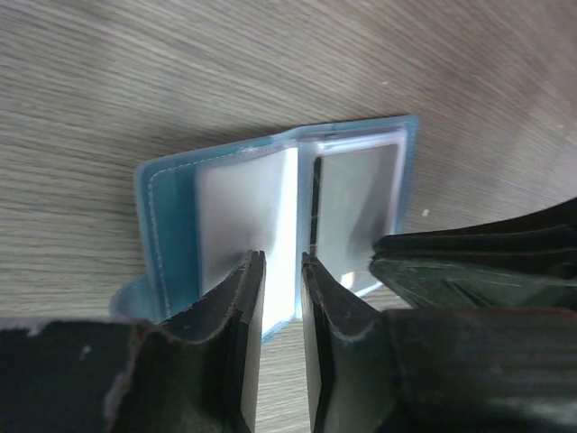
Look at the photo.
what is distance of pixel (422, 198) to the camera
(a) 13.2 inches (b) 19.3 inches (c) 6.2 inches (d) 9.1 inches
d
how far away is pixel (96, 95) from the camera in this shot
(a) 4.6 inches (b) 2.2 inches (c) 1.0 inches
a
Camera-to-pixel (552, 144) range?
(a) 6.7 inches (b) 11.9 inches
b
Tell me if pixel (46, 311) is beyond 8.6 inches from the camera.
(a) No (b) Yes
a
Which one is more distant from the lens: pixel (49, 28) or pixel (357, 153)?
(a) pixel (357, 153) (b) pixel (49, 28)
a
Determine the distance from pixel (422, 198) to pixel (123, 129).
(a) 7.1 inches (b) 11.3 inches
a
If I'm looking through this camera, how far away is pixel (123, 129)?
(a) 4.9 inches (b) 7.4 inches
a
